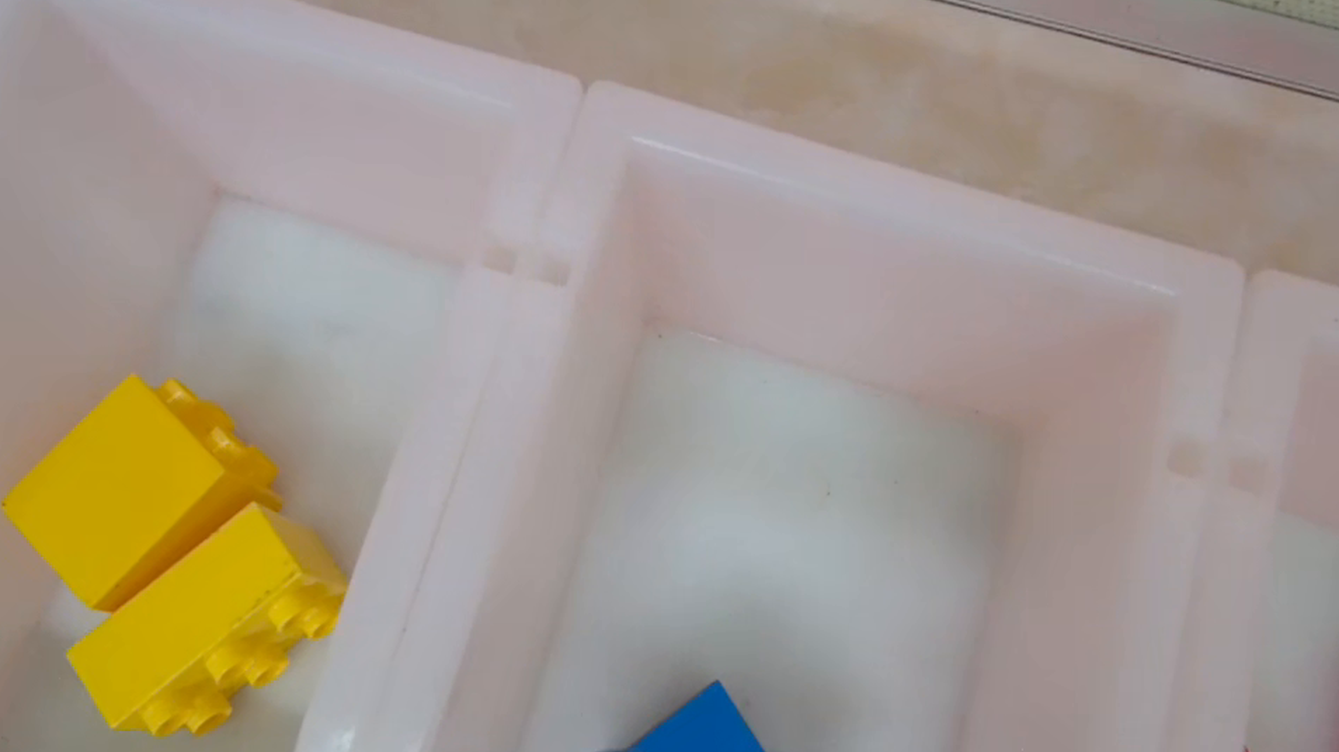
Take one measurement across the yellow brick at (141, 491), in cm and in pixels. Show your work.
Physical size: about 3.6 cm
Edges: (81, 421), (190, 548)
Size in pixels = sqrt((190 - 81)^2 + (548 - 421)^2) = 167 px
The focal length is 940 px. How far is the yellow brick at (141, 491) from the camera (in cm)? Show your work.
Depth = focal length * physical size / size in pixels = 940 * 3.6 / 167 = 20.3 cm
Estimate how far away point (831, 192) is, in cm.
16.6
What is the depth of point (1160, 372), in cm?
16.1
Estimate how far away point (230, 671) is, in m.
0.202
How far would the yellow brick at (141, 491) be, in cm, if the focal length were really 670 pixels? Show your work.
Depth = focal length * physical size / size in pixels = 670 * 3.6 / 167 = 14.4 cm
